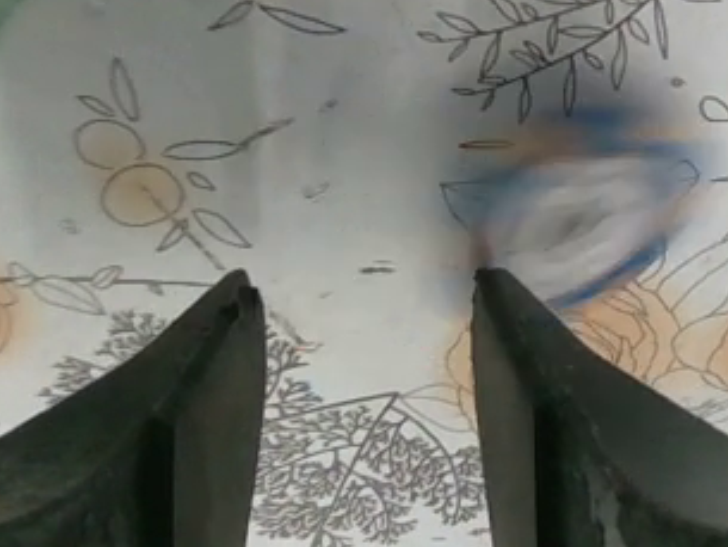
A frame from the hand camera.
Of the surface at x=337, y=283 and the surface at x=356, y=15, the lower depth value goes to the surface at x=356, y=15.
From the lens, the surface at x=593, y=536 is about 65 millimeters away.
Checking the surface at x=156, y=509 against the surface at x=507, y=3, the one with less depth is the surface at x=156, y=509.
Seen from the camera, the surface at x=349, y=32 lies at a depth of 140 millimeters.
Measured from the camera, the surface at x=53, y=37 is 138 millimeters away.
